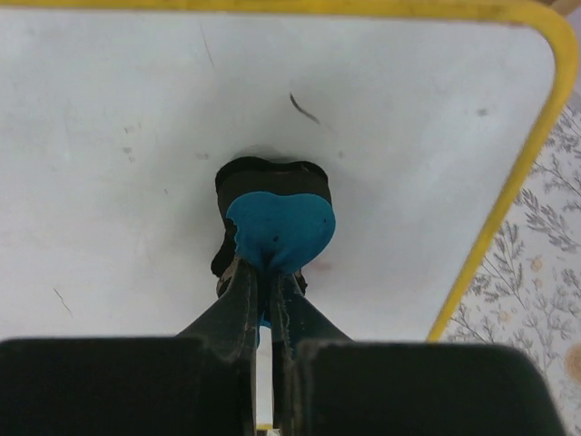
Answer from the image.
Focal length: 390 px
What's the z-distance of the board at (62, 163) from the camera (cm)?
I'd say 13.3 centimeters.
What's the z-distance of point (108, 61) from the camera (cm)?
I'd say 11.3 centimeters.
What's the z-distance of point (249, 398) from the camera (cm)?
I'd say 5.3 centimeters.
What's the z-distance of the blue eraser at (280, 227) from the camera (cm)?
I'd say 12.2 centimeters.
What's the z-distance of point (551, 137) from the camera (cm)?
I'd say 44.6 centimeters.
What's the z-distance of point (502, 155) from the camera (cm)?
I'd say 13.4 centimeters.
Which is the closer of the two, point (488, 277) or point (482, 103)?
Point (482, 103), by the look of it.
